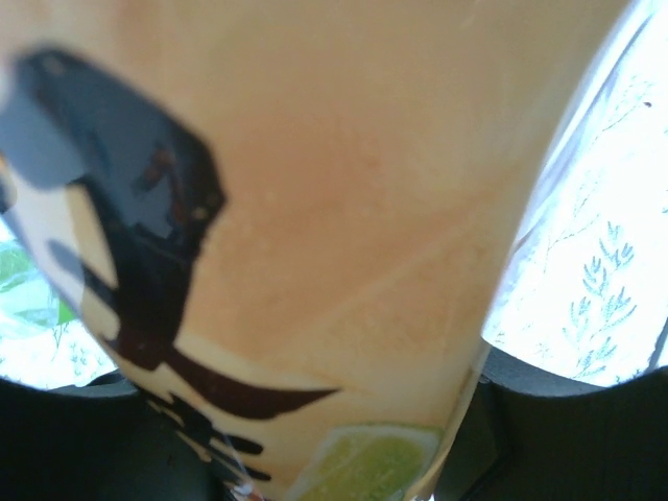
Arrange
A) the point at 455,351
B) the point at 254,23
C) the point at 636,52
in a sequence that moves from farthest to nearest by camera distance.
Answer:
the point at 636,52 > the point at 455,351 > the point at 254,23

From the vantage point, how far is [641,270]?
0.819ft

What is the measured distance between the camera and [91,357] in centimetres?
39.8

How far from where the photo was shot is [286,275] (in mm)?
54

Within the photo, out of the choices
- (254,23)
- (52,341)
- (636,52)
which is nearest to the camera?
(254,23)

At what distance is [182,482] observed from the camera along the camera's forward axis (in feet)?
0.25

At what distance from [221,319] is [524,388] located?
0.05m

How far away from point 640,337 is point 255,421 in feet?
0.93

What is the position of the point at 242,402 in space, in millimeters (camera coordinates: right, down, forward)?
(-14, 24, 64)

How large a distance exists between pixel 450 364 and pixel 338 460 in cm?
2.6

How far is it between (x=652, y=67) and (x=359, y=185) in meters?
0.27

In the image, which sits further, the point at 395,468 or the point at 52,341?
the point at 52,341

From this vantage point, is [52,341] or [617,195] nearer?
[617,195]

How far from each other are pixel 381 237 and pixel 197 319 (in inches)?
1.10

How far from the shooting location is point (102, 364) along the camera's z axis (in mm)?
394

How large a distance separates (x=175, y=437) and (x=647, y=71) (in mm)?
296

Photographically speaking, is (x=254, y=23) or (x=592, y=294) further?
(x=592, y=294)

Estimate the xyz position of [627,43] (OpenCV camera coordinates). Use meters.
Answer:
(0.171, -0.119, 0.232)

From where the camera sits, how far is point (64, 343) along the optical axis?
40.7 centimetres

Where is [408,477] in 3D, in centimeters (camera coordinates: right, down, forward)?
(1.5, 4.3, 7.7)

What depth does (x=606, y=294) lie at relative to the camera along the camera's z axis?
0.844 feet

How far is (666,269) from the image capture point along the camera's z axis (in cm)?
24.6

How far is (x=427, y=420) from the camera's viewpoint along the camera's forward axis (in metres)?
0.07
